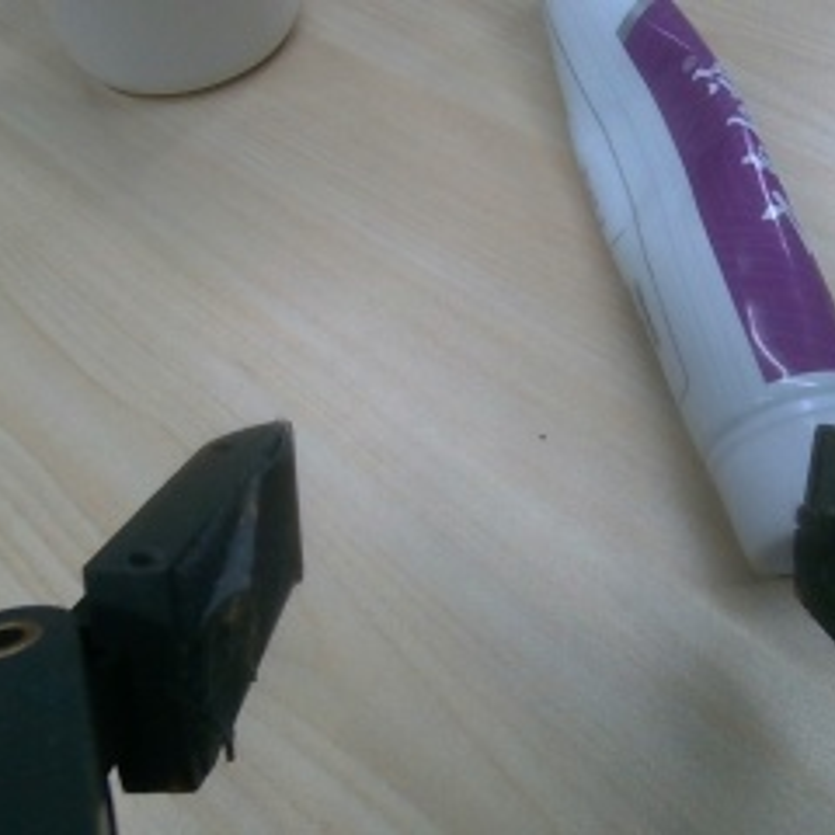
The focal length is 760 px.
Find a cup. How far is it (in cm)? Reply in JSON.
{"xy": [158, 46], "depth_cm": 20.1}
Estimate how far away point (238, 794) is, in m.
0.120
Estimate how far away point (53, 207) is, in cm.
19.7
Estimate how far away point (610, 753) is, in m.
0.118
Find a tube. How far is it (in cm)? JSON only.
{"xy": [711, 259], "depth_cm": 13.2}
